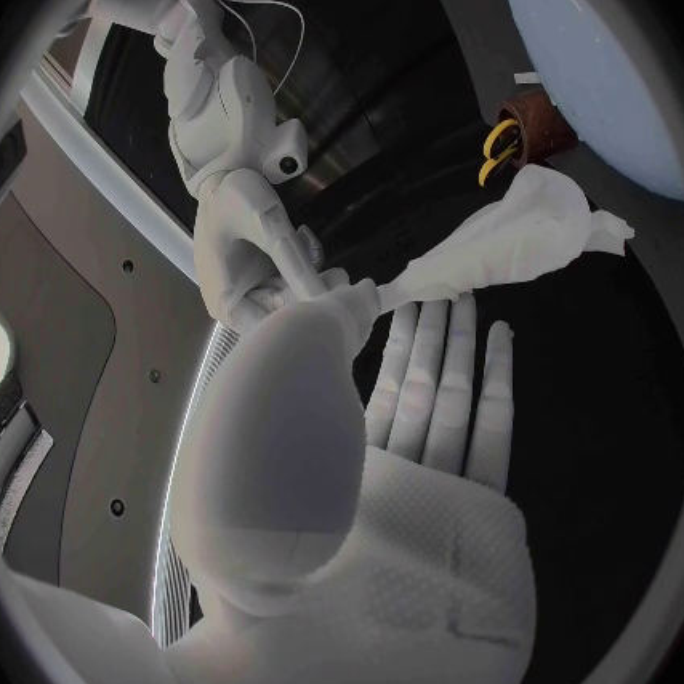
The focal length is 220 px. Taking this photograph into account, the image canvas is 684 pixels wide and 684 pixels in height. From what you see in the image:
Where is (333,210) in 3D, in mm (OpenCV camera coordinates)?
(-46, -635, 1225)

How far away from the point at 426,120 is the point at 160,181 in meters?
1.69

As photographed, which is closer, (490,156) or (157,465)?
(490,156)

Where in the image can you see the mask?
(513, 233)

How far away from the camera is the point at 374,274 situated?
919 millimetres

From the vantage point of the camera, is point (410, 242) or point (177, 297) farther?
point (177, 297)

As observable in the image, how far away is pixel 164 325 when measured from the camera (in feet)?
3.56

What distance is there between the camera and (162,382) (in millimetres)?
1022

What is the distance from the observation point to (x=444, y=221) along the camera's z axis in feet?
2.46

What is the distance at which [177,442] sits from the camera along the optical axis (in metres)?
1.00

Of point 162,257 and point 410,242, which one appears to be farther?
point 162,257

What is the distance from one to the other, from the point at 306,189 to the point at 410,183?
60.1 centimetres

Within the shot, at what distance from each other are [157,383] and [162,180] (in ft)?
3.65

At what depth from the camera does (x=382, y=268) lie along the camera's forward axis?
90.2 centimetres

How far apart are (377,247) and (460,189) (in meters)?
0.42

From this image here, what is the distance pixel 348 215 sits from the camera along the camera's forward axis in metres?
1.17

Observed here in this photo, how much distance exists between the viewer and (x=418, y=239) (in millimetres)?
814

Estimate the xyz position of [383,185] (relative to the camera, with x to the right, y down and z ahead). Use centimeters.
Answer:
(22.5, -67.4, 104.3)
